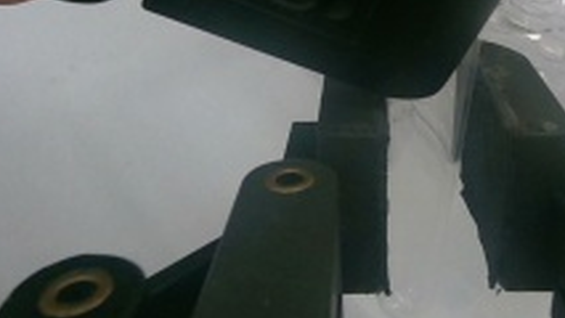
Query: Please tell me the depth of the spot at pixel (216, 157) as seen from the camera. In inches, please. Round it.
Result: Around 9 inches
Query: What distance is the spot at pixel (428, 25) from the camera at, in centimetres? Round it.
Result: Around 7 centimetres
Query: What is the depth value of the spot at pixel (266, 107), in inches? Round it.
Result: Around 10 inches
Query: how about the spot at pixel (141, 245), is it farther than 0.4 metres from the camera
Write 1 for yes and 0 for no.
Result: 0
